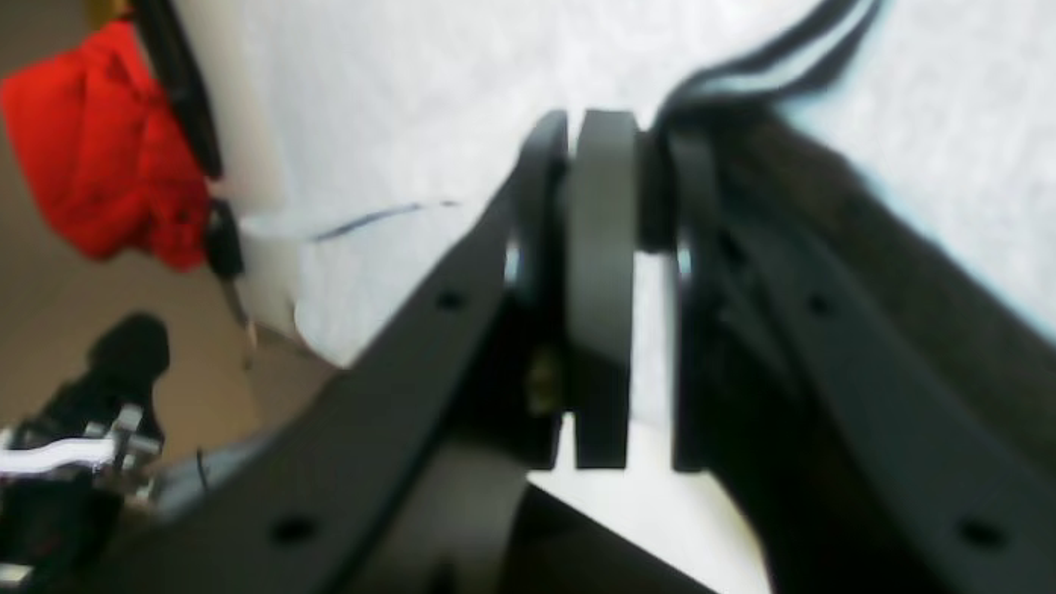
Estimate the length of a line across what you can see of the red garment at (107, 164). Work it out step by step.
True size ≈ 48.9 cm
Edge pixels: (55, 56), (151, 254)
Size in the image = √((151 - 55)² + (254 - 56)²) = 220 px
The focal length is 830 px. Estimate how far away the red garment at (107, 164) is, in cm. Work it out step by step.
Depth = focal length · true size / size in the image = 830 · 48.9 / 220 = 184.5 cm
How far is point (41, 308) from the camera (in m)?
2.817
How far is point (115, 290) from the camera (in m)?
2.901
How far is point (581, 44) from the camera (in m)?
0.158
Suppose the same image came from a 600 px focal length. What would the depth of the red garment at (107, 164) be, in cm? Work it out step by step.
Depth = focal length · true size / size in the image = 600 · 48.9 / 220 = 133.4 cm
